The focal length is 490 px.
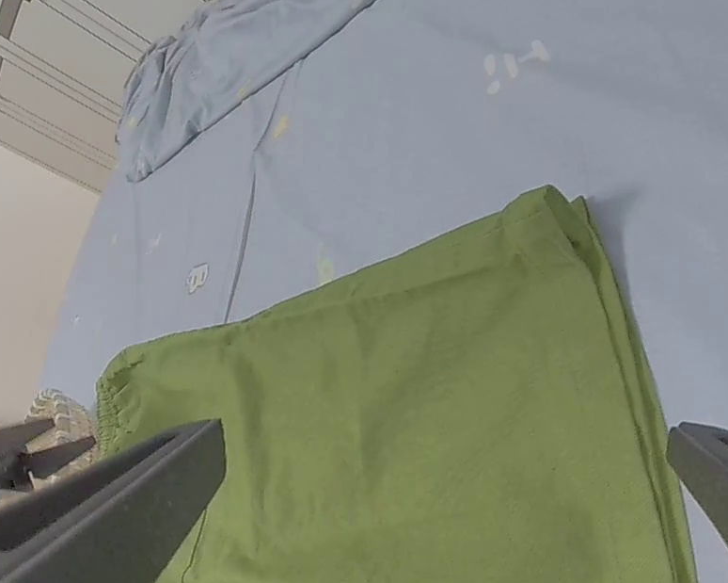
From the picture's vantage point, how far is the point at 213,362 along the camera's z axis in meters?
0.375

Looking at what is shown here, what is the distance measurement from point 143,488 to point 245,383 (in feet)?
0.891

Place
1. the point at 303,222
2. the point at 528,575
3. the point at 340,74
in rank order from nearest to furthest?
the point at 528,575 < the point at 303,222 < the point at 340,74

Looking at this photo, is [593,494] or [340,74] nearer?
[593,494]

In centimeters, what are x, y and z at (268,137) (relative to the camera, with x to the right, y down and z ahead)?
(-11.1, -17.1, 53.5)

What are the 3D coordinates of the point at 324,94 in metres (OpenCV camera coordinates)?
(-0.044, -0.198, 0.474)

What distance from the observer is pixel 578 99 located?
9.35 inches

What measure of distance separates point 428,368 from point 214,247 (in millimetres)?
352

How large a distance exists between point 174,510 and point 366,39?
469 millimetres

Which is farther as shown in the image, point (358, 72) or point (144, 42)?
point (144, 42)

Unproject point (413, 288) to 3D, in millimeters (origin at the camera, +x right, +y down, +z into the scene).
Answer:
(27, -1, 272)

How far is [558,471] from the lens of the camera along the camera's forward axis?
18.9 cm

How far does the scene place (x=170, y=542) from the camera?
84mm

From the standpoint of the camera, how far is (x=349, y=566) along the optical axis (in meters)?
0.243

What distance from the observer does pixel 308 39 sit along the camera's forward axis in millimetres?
549

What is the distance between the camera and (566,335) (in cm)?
20.5

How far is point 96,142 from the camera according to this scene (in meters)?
1.873

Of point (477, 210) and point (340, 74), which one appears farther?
point (340, 74)

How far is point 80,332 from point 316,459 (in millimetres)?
797

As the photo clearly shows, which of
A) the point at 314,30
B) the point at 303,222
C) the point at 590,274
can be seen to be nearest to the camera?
the point at 590,274

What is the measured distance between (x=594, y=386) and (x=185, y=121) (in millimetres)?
756

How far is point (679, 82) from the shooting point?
0.193m

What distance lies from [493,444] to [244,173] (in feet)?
1.425
